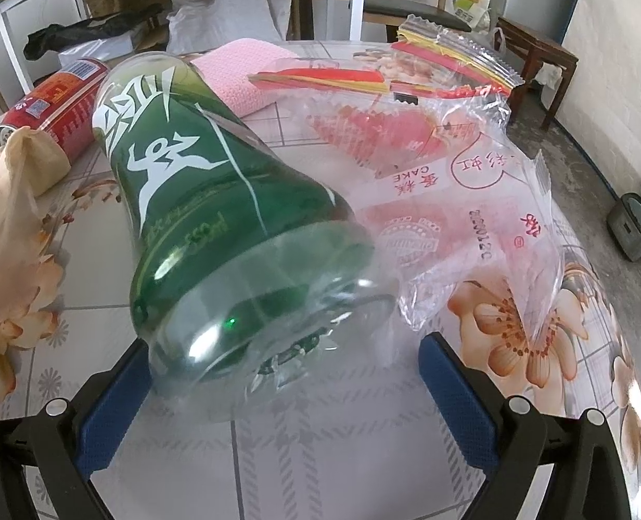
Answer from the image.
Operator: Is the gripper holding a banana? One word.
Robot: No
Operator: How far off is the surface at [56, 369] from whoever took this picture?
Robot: 9.8 cm
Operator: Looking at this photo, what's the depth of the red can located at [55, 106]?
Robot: 13.9 cm
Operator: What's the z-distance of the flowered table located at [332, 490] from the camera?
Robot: 8.9 cm
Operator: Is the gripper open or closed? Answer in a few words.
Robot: It is open.
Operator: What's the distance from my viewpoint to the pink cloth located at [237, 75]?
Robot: 19.6 cm
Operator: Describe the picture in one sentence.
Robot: A two-jawed gripper with blue pads reaches over a flower-patterned tabletop holding a green plastic bottle, a red can, clear plastic packaging with red print and a pink cloth.
